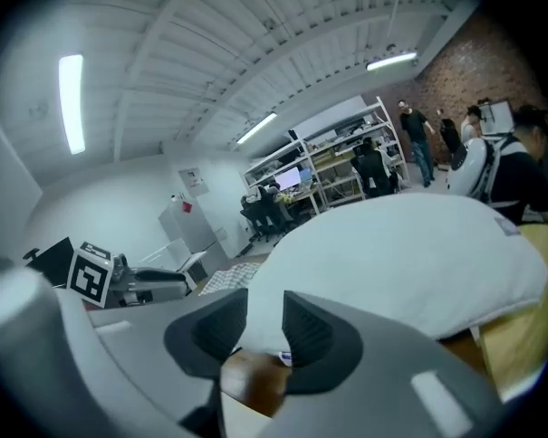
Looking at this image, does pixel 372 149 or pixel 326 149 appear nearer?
pixel 372 149

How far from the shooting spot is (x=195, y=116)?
202.3 centimetres

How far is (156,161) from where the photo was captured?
1.990 metres

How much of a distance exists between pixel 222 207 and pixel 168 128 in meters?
1.985

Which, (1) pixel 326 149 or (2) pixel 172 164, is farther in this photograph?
(1) pixel 326 149

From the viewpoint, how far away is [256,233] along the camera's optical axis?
12.722ft

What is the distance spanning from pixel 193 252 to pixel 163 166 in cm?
182.9

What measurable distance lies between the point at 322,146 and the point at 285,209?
77.18 inches

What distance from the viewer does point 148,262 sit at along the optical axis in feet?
3.164

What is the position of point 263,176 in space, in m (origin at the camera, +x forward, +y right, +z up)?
(3.824, -0.304, 1.206)

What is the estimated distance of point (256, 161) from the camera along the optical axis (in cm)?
463.3

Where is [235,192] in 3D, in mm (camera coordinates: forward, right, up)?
(3569, -1043, 724)

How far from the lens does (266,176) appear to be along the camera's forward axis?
3.693 meters

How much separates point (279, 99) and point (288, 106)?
1.046ft

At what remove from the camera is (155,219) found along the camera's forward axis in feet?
5.922

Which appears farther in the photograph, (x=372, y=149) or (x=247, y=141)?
(x=247, y=141)

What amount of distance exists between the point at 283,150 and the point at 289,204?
69.92 inches

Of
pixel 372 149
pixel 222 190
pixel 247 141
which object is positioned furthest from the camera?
pixel 247 141

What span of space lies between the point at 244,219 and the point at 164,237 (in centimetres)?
202.1

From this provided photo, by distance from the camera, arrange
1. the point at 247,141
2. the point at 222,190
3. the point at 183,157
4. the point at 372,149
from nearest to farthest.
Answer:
1. the point at 372,149
2. the point at 183,157
3. the point at 222,190
4. the point at 247,141

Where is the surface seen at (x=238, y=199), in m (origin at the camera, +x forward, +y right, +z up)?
(3.613, -0.951, 0.530)

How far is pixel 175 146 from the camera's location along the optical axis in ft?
7.473

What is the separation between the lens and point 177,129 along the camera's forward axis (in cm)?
207.0
